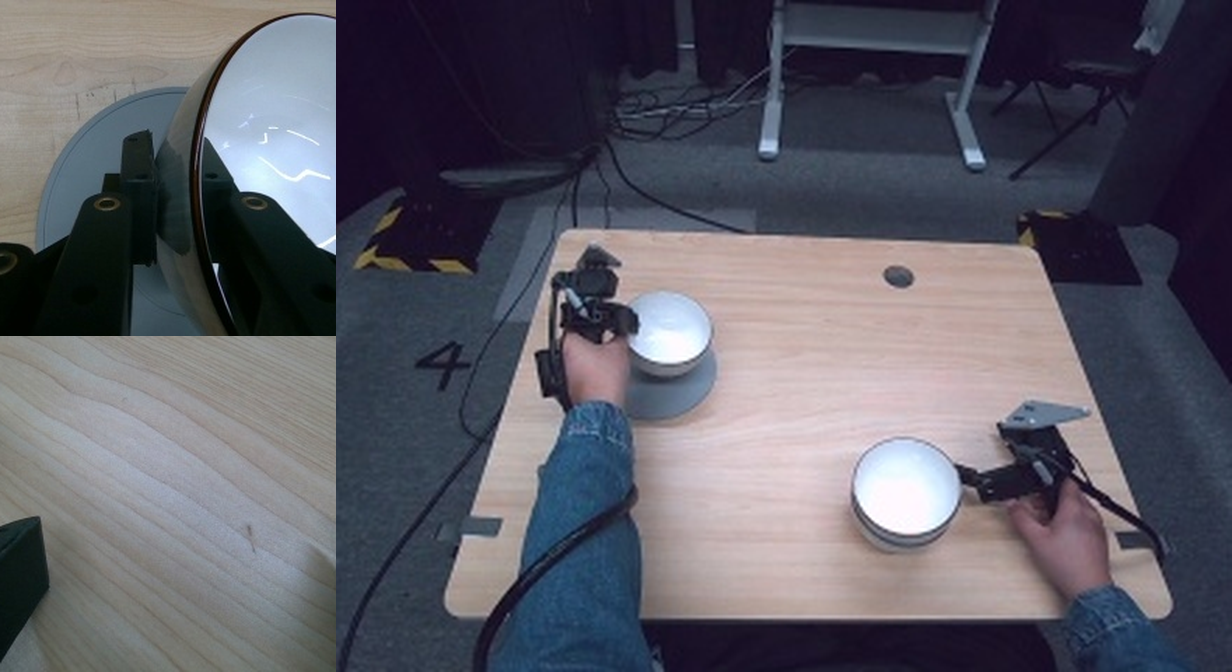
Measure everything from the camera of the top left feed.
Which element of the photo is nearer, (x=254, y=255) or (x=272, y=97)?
(x=254, y=255)

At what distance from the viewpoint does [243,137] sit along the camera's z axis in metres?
0.164

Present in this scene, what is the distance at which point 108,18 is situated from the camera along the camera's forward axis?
0.178 metres

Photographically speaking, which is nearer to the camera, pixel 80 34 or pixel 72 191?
pixel 72 191

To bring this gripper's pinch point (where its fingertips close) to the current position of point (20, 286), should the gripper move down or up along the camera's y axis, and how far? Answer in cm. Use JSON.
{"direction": "down", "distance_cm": 2.6}

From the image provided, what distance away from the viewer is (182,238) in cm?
8.2

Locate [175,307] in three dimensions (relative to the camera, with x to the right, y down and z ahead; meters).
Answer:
(0.004, 0.069, 0.151)

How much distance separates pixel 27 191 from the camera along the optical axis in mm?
147

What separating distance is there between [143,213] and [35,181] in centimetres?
8.8

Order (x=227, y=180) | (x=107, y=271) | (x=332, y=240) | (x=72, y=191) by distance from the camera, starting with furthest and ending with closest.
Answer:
(x=332, y=240)
(x=72, y=191)
(x=227, y=180)
(x=107, y=271)

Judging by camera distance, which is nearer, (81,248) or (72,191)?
(81,248)

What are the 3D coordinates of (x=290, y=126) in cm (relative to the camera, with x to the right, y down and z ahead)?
(6.5, -2.2, 16.7)

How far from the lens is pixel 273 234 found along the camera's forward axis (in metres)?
0.067

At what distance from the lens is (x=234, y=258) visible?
73 millimetres

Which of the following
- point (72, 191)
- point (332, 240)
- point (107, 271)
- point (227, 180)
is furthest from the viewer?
point (332, 240)

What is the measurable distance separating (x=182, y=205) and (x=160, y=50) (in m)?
0.128

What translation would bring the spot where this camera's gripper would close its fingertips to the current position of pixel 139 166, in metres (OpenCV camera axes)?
(-0.005, 0.004, -0.016)

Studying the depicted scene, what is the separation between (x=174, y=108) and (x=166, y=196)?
91mm

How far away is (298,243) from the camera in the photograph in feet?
0.212

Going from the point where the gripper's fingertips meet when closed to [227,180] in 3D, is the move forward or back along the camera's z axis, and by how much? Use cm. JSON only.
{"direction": "back", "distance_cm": 2.3}

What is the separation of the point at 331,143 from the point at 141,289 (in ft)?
0.413

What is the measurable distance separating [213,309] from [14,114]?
0.445 ft

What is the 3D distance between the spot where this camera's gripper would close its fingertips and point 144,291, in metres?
0.077

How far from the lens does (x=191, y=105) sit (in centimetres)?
9.7

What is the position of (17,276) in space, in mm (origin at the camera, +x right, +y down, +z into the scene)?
(-28, 21, 55)

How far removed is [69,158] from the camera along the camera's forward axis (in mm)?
152

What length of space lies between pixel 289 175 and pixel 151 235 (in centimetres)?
11.2
